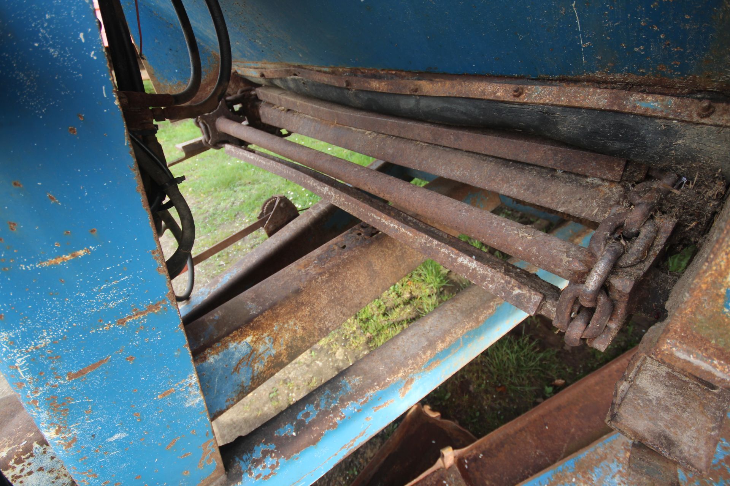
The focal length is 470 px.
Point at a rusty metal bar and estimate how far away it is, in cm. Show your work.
Pixel: (427, 205)
Edge pixels: (217, 124), (587, 267)
Size in pixels = √((587 − 217)² + (267 − 124)²) = 397 px
Physical size ≈ 83.8 cm
Depth = focal length × physical size / size in pixels = 470 × 83.8 / 397 = 99.2 cm
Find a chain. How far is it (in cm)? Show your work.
Pixel: (610, 255)
Edge pixels: (565, 342), (662, 173)
Size in pixels = √((662 − 565)² + (342 − 173)²) = 195 px
Physical size ≈ 30.8 cm
Depth = focal length × physical size / size in pixels = 470 × 30.8 / 195 = 74.2 cm
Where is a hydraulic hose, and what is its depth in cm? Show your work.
Pixel: (176, 200)
Edge pixels: (132, 133), (182, 270)
Size in pixels = √((182 − 132)² + (270 − 133)²) = 146 px
Physical size ≈ 29.4 cm
Depth = focal length × physical size / size in pixels = 470 × 29.4 / 146 = 94.6 cm
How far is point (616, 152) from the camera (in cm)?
89.4
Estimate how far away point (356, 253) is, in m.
1.237
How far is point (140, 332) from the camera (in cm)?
84.5
